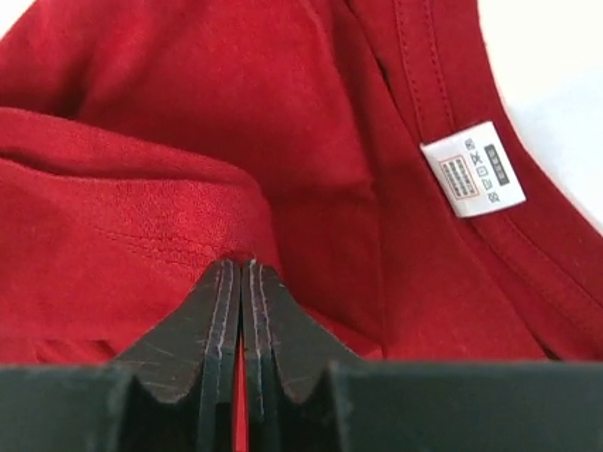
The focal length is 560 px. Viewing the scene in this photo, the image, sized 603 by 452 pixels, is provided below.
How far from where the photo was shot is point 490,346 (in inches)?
7.31

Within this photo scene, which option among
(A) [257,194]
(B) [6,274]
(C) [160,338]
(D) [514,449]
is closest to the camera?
(D) [514,449]

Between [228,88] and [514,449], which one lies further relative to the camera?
[228,88]

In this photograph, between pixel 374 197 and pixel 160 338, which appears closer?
pixel 160 338

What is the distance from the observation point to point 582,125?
0.166 m

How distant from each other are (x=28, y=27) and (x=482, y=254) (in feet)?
0.548

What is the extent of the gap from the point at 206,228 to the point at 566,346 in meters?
0.118

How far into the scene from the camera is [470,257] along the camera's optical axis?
17.5 centimetres

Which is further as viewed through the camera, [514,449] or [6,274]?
[6,274]

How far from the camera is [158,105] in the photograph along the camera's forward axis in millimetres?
181

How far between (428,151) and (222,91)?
6.6 centimetres

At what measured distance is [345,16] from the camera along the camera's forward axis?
0.159m

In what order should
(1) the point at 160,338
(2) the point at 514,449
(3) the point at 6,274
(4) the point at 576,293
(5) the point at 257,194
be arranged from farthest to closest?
1. (3) the point at 6,274
2. (4) the point at 576,293
3. (5) the point at 257,194
4. (1) the point at 160,338
5. (2) the point at 514,449

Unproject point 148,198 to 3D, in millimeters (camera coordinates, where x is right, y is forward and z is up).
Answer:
(-45, 159, 8)

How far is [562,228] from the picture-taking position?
0.174m

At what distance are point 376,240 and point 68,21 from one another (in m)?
0.123

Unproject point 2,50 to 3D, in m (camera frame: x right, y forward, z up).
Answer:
(-0.104, 0.181, 0.061)

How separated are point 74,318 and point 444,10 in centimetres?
16.7

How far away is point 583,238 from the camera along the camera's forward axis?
6.87 inches

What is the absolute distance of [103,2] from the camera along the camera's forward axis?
0.165 m

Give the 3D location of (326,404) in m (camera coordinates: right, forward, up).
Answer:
(0.002, 0.041, -0.013)

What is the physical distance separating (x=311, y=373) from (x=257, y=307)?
0.112ft

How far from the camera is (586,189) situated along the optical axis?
0.172 metres
